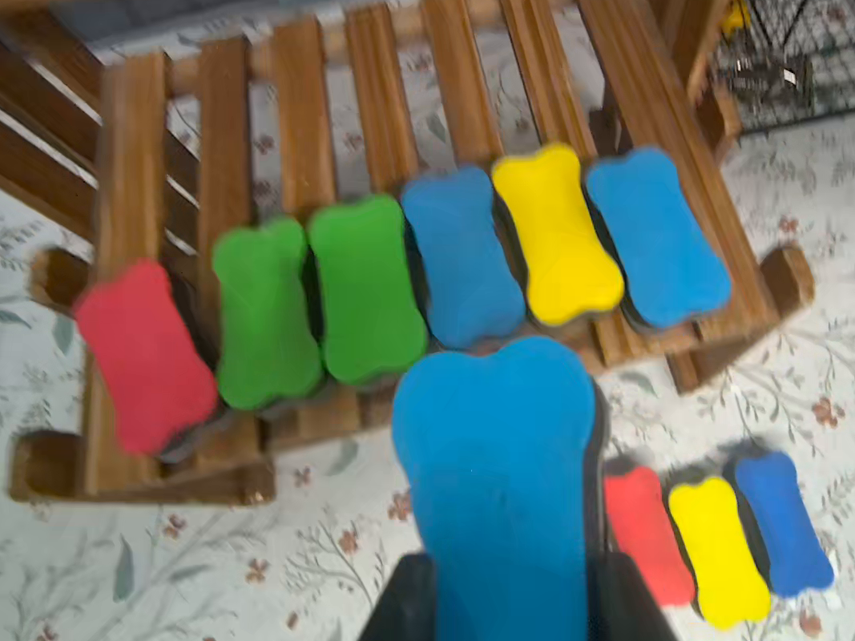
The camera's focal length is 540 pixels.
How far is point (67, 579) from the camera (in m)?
0.333
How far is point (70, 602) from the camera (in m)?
0.328
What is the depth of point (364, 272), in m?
0.212
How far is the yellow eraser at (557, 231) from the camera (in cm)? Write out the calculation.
Real size ~ 6.7 cm
Opposite edges: (535, 154), (582, 314)
Apparent size = sqrt((582 - 535)**2 + (314 - 154)**2) = 167 px
Distance from the camera = focal length * real size / apparent size = 540 * 6.7 / 167 = 21.7 cm
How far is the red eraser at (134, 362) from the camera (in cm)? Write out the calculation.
Real size ~ 3.5 cm
Opposite edges: (103, 377), (191, 337)
Apparent size = sqrt((191 - 103)**2 + (377 - 337)**2) = 97 px
Distance from the camera = focal length * real size / apparent size = 540 * 3.5 / 97 = 19.5 cm
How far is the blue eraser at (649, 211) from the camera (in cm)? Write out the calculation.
Real size ~ 6.9 cm
Opposite edges: (627, 154), (690, 317)
Apparent size = sqrt((690 - 627)**2 + (317 - 154)**2) = 175 px
Distance from the camera = focal length * real size / apparent size = 540 * 6.9 / 175 = 21.3 cm
